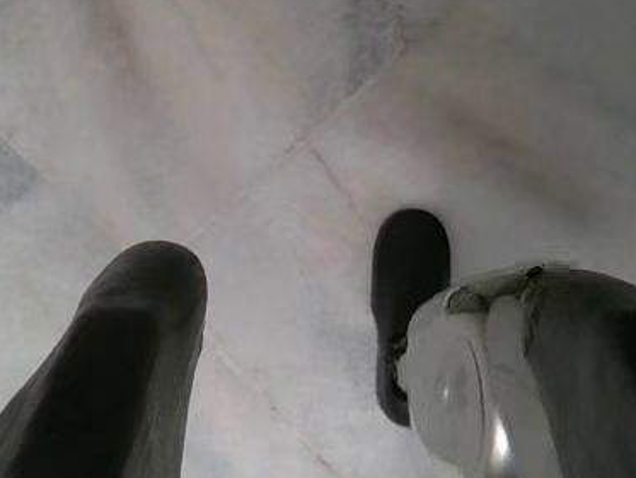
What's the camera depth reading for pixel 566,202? 64.8 cm
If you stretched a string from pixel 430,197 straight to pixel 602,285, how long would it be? 56.4 cm
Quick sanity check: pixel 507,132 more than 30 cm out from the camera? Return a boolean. True
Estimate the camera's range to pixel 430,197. 65.0 cm
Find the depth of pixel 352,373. 67.2 cm
